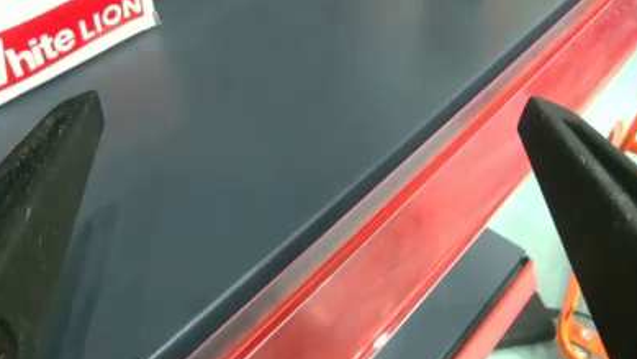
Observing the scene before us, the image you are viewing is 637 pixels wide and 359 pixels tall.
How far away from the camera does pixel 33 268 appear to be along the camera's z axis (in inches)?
3.49

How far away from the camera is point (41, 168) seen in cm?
9.7

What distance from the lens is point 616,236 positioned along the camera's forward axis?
0.316ft

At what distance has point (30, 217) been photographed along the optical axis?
3.43 inches

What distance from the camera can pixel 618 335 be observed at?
9.7 cm

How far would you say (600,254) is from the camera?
102 millimetres

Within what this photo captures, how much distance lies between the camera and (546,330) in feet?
3.365

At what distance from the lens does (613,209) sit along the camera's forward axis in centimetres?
9.7

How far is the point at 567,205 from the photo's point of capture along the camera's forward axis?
11.2 centimetres
